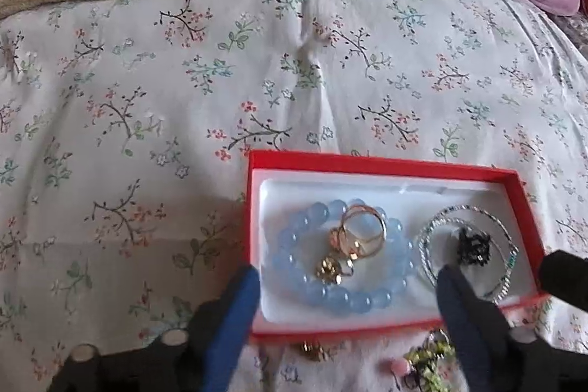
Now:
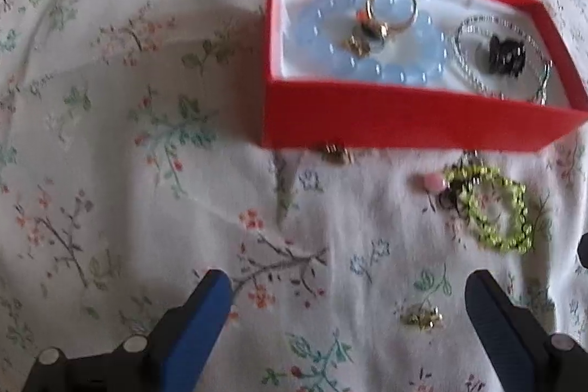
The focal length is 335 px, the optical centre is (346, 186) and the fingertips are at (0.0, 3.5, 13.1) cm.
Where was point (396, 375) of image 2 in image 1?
out of view
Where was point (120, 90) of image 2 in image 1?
[118, 277]
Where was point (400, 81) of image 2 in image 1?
[366, 307]
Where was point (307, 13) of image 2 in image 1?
[283, 239]
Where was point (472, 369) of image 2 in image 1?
out of view
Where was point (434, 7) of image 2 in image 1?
[408, 198]
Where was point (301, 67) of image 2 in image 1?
[278, 295]
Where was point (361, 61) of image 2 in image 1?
[331, 290]
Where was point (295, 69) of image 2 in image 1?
[273, 298]
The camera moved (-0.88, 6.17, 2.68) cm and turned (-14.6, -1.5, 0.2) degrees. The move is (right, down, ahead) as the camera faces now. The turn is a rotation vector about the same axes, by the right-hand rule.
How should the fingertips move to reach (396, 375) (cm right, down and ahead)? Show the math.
Same point in image 1: out of view, so can't triangulate
Depth: about 14.0 cm
Right of the camera: about 2.4 cm
Down from the camera: about 9.0 cm
Offset = (right, down, depth) - fingertips = (2.4, 9.0, 14.0) - (0.0, 3.5, 13.1) = (2.4, 5.5, 0.9) cm
Would closing now pinch that exact spot? no
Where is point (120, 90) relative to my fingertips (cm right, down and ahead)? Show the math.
Same point in image 1: (118, 277)
Lens distortion: too large to triangulate
Depth: about 13.9 cm
Right of the camera: about -11.7 cm
Down from the camera: about -4.9 cm
Offset = (right, down, depth) - fingertips = (-11.7, -4.9, 13.9) - (0.0, 3.5, 13.1) = (-11.7, -8.4, 0.8) cm
Would closing now pinch that exact spot? no
